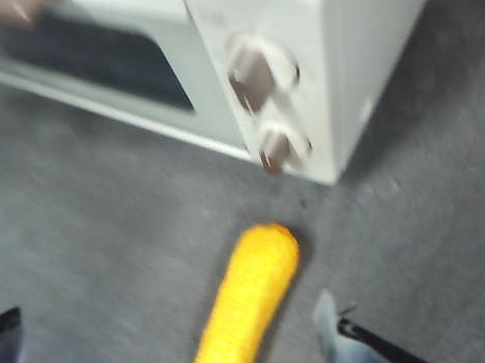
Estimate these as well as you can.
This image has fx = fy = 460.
side shift to align with the corn near (263, 263) = Right 0.059 meters
the corn near (263, 263) z-depth = 0.306 meters
